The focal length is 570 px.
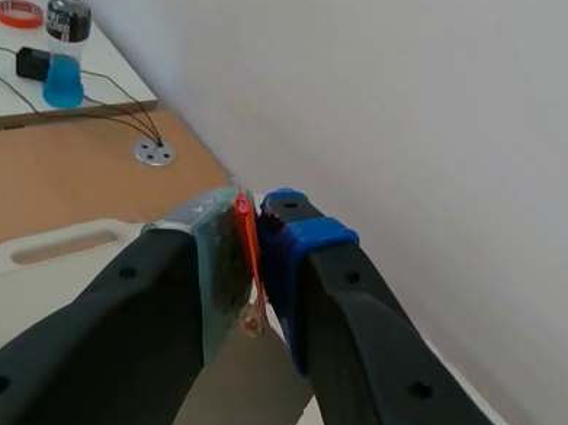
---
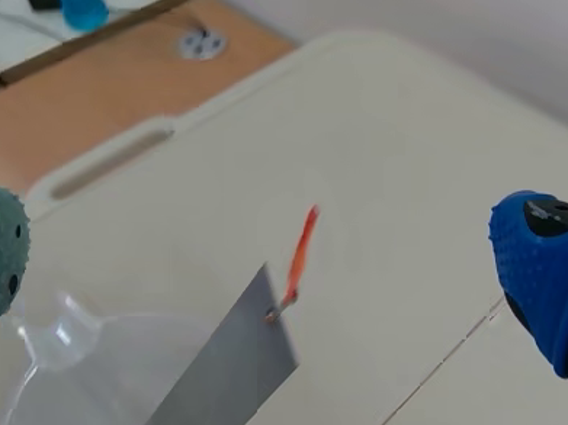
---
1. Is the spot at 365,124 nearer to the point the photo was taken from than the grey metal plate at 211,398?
No
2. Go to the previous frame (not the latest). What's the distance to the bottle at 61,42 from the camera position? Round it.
97 cm
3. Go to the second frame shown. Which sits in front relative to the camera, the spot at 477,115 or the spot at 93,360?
The spot at 93,360
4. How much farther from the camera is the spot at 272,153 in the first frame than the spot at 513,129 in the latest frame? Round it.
50 cm
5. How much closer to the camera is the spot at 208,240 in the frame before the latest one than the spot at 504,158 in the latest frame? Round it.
30 cm
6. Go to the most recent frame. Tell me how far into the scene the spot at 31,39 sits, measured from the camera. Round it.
89 cm
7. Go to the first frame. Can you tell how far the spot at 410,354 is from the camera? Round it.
7 cm
